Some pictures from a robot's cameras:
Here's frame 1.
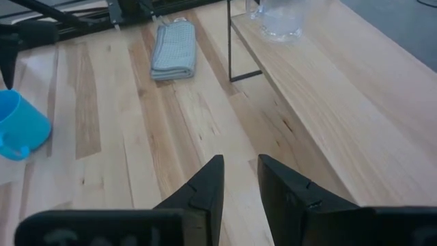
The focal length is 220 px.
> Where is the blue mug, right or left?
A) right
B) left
B)
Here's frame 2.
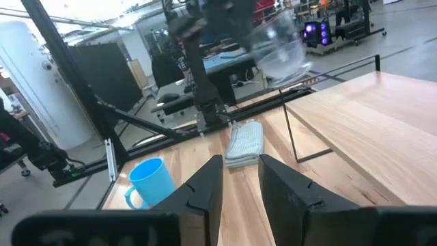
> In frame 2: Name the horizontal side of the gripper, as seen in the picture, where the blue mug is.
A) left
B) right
A)
